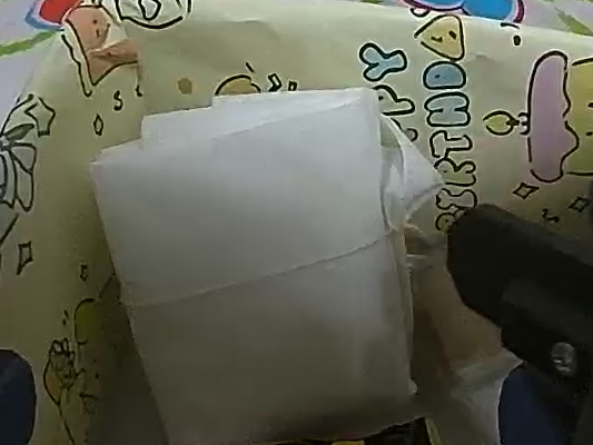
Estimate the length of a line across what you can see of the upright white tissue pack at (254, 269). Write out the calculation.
Real size ~ 7.0 cm
Edges: (118, 282), (407, 256)
Apparent size = sqrt((407 - 118)**2 + (282 - 256)**2) = 290 px
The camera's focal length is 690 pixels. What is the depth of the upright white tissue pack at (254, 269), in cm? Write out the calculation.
Depth = focal length * real size / apparent size = 690 * 7.0 / 290 = 16.7 cm
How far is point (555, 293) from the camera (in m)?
0.091
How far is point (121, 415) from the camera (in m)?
0.185
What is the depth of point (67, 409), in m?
0.149
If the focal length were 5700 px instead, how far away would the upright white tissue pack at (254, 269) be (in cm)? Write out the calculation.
Depth = focal length * real size / apparent size = 5700 * 7.0 / 290 = 137.6 cm
